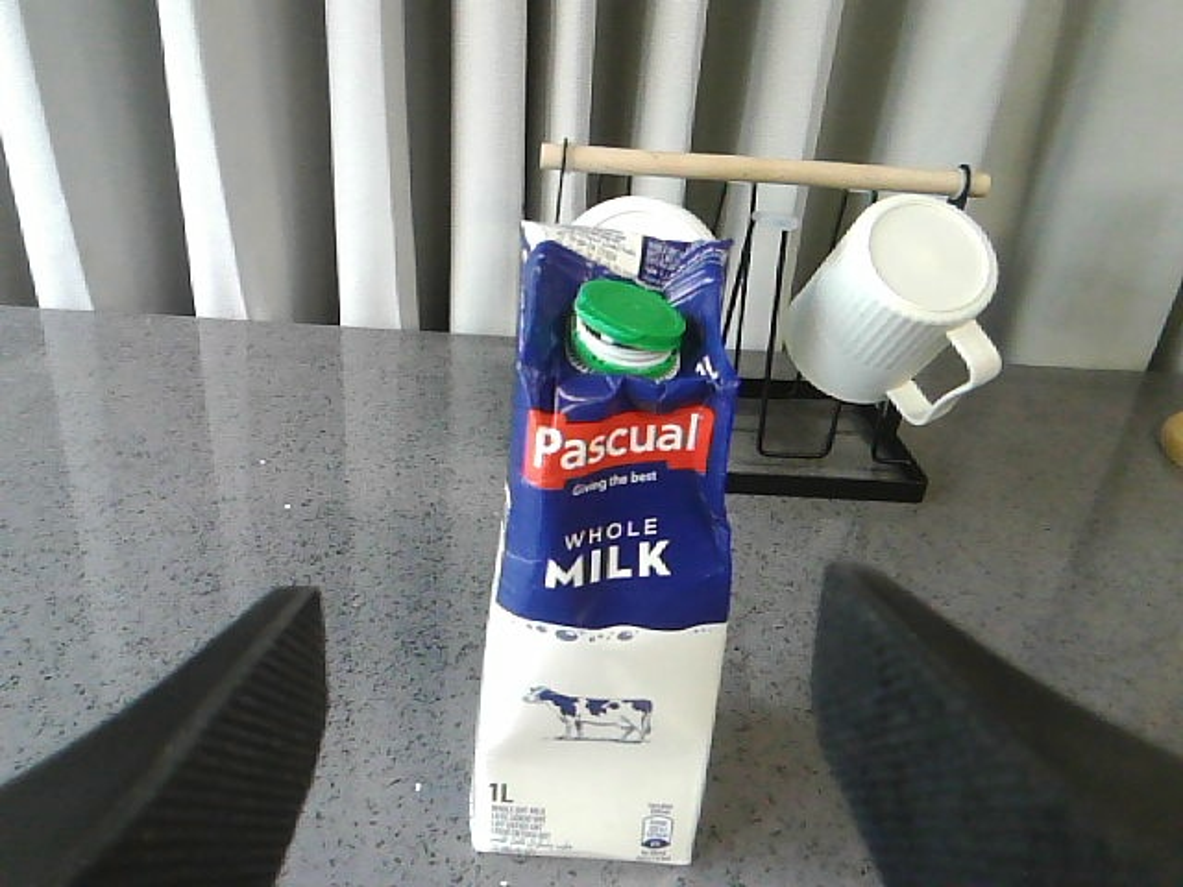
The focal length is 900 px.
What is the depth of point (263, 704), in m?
0.089
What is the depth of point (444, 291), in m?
0.701
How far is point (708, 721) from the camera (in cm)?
27.5
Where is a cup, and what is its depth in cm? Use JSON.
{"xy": [901, 287], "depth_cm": 44.1}
